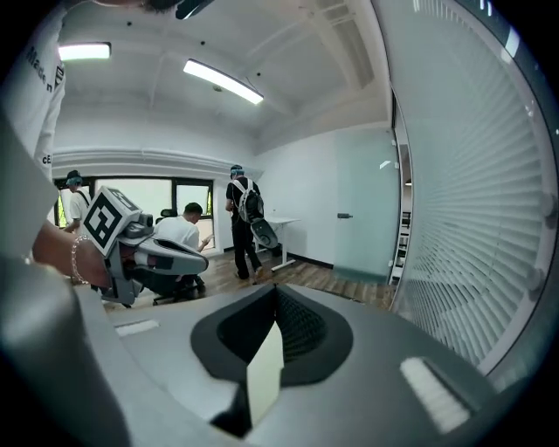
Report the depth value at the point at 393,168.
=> About 1.39m
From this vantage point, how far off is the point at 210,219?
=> About 3.09m
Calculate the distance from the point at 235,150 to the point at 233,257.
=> About 2.58m
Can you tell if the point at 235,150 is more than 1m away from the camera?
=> Yep
